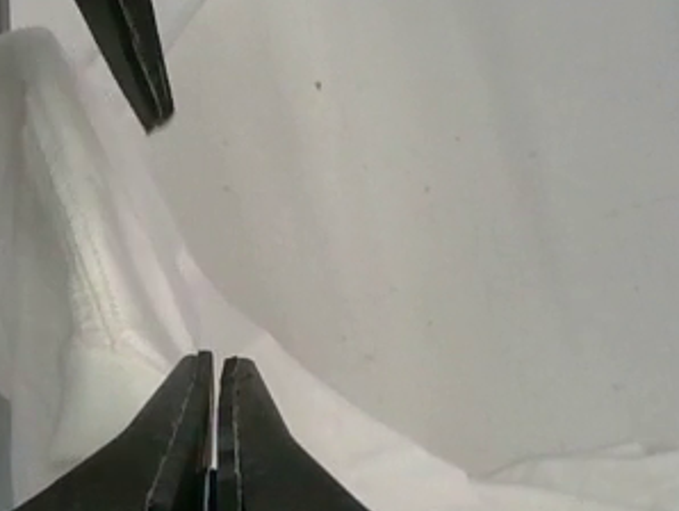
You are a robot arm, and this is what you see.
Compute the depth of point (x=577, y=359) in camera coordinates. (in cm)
55.7 cm
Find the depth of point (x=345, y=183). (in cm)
59.0 cm
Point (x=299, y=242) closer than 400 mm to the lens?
no
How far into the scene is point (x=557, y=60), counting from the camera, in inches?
26.0 in
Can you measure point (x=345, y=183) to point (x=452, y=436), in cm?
17.7 cm
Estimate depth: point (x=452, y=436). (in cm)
52.3 cm
